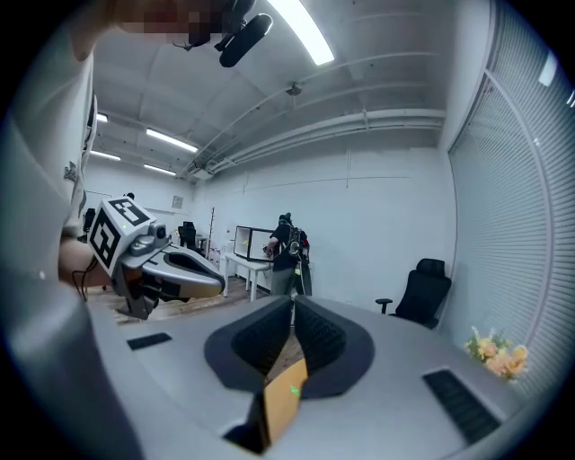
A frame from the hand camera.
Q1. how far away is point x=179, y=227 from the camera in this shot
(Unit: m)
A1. Approx. 2.720 m.

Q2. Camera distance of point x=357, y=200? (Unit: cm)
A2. Approx. 178.8 cm.

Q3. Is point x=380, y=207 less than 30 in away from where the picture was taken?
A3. No.

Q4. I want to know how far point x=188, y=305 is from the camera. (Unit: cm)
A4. Approx. 155.1 cm.

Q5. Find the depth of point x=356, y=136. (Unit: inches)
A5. Approx. 73.3 in.

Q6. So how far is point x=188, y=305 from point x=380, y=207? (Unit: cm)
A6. Approx. 304.9 cm.

